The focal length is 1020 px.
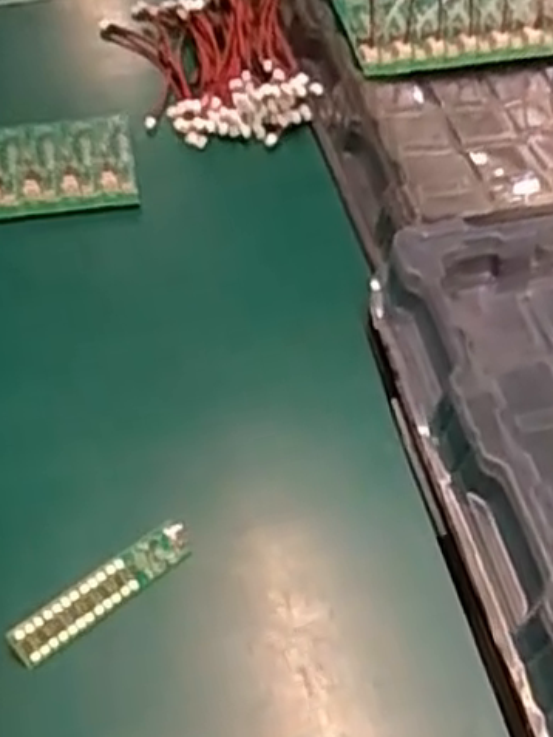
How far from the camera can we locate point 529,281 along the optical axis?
1.677 feet

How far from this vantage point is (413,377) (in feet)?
1.560

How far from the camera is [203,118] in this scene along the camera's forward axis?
2.075 ft

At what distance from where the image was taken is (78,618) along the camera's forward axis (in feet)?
1.377

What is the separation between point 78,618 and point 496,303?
25.1cm

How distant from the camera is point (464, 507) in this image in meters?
0.425

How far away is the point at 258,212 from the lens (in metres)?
0.619

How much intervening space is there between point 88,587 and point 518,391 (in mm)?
211

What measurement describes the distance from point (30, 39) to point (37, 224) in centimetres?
20.8

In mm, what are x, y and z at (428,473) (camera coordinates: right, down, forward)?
(68, 47, 447)

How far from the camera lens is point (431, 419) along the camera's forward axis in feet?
1.476

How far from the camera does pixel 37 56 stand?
2.406 ft

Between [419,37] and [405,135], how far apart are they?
7.4 cm

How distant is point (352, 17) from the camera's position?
68.3 cm

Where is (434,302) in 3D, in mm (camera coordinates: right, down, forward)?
(73, -30, 469)

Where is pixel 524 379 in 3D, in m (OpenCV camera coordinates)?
(0.116, 0.006, 0.472)

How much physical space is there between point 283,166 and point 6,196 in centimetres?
16.0
